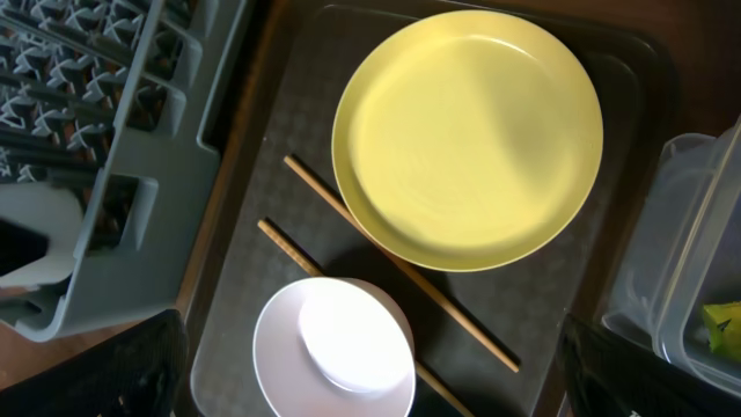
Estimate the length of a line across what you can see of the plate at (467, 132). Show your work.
Physical size ≈ 18.6 cm
Edges: (332, 140), (601, 140)
Apparent size = 601 - 332 = 269 px
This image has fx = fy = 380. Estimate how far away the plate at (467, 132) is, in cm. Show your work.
Distance from the camera = focal length · physical size / apparent size = 380 · 18.6 / 269 = 26.3 cm
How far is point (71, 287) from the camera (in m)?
0.257
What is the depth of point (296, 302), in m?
0.296
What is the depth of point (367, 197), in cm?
29.8
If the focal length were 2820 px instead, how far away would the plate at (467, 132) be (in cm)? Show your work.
Distance from the camera = focal length · physical size / apparent size = 2820 · 18.6 / 269 = 195.0 cm
